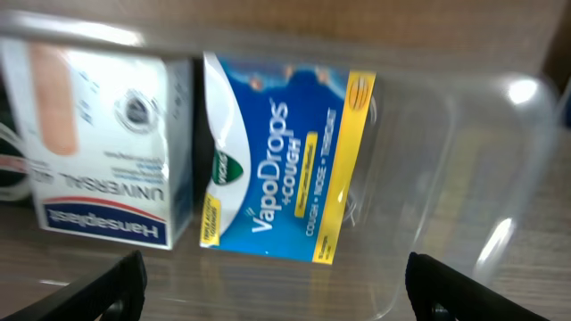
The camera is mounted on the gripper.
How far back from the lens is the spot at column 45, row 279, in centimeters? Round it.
24 centimeters
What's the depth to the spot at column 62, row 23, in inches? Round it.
7 inches
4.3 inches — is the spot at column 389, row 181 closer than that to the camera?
no
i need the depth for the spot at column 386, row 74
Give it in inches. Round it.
6 inches
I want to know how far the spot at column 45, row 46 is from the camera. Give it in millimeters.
132 millimeters
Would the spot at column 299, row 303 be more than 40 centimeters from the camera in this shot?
no
